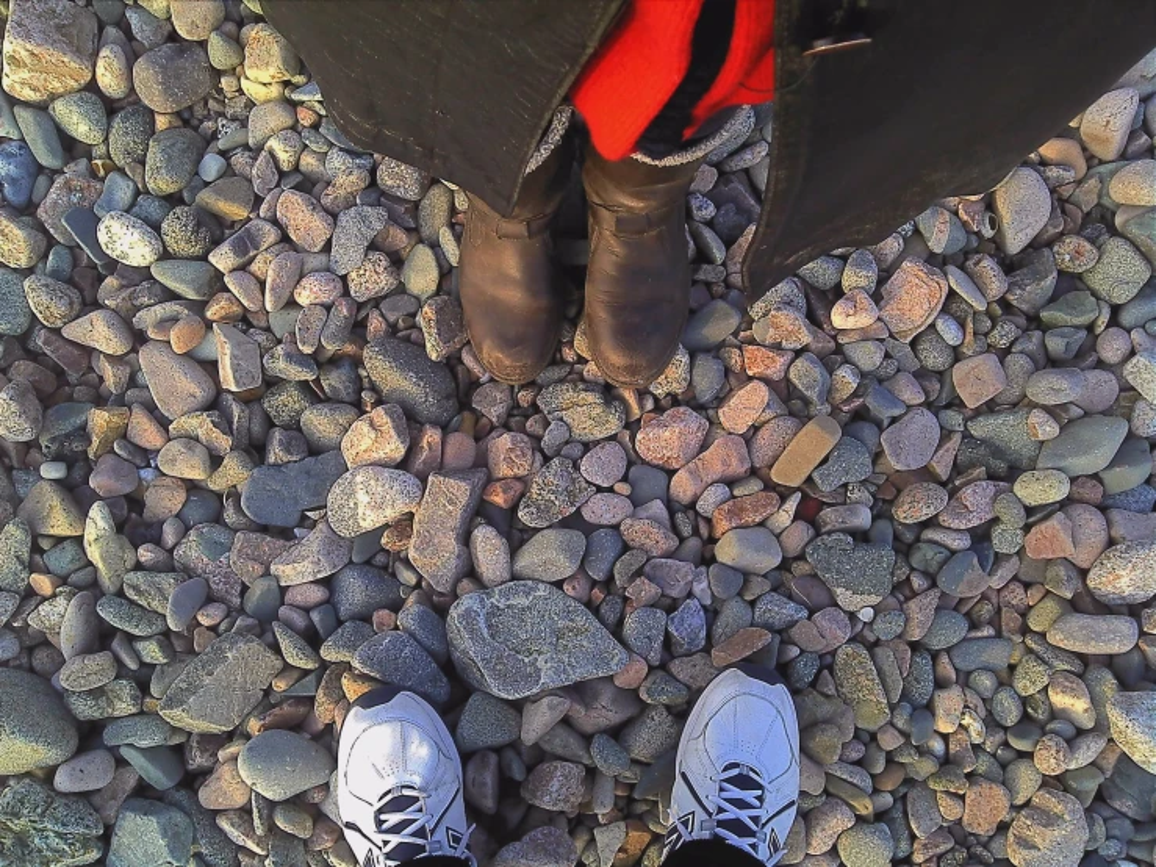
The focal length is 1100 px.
check: width of the large flat stone at (x=529, y=640) < 220 mm?
=> Yes
Please work out how wide the white sneaker at (x=737, y=767) is. Report lengths in mm.
=> 111
narrower than 42 mm, the brown leather boot at (x=515, y=274)?
=> No
